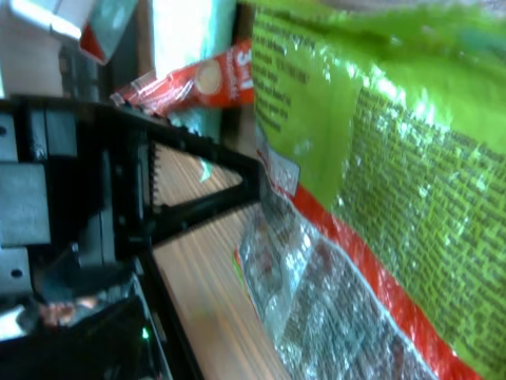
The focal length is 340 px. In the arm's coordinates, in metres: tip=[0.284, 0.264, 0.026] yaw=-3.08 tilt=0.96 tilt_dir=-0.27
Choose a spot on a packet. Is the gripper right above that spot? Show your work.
Packet: at (212, 83)
Going straight down, the gripper lands at: (392, 281)
Gap right in the picture ≈ -0.092 m
Gap up in the picture ≈ 0.074 m
Picture right, in the arm's axes = (cos(yaw), sin(yaw)) = (cos(-3.08), sin(-3.08)) = (-0.998, -0.062)
Picture up, in the arm's axes = (-sin(yaw), cos(yaw)) = (0.062, -0.998)
Move = gap right × picture right + gap up × picture up = -0.092 × (-0.998, -0.062) + 0.074 × (0.062, -0.998) = (0.096, -0.068) m
Target = tip + move = (0.284, 0.264) + (0.096, -0.068) = (0.380, 0.196) m
Length of the move = √(0.096² + (-0.068)²) = 0.118 m
Lined up (within 0.02 m)? 0.118 ≥ 0.02, so no
